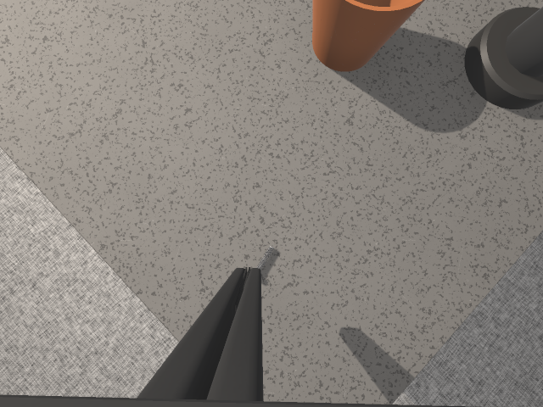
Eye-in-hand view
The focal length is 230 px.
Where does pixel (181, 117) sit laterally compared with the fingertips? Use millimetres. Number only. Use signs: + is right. -73
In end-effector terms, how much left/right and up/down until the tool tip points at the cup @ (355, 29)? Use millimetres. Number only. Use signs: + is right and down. (72, -156)
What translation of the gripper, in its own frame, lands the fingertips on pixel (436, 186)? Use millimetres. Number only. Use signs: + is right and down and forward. (163, -40, 93)
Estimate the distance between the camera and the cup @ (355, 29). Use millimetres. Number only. 165
